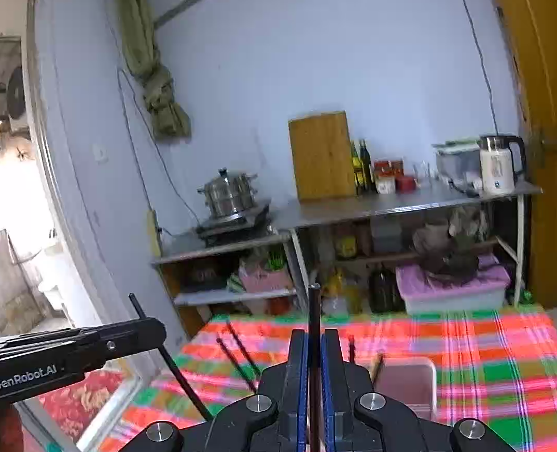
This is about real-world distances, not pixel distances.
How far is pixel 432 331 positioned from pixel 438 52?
150.1 cm

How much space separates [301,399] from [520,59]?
157.7 centimetres

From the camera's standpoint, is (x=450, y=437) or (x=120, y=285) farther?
(x=120, y=285)

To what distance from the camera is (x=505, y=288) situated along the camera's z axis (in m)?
1.17

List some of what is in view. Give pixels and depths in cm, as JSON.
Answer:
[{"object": "pink holder", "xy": [409, 378], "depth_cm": 28.3}]

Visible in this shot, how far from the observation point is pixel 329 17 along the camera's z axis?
1439mm

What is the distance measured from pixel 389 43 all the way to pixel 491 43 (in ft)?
1.90

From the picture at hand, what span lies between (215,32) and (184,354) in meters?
1.72

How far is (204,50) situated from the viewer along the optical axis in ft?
5.41

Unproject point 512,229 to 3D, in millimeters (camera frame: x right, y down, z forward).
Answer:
(1104, -11, 1226)

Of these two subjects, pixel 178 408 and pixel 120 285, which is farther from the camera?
pixel 120 285

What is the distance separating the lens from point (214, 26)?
62.55 inches

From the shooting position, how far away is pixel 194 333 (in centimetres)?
171.8

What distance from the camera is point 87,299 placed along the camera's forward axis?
1.38 meters

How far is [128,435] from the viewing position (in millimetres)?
422

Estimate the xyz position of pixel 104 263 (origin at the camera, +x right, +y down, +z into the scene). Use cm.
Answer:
(-78.5, 14.9, 127.5)

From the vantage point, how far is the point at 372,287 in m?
1.72
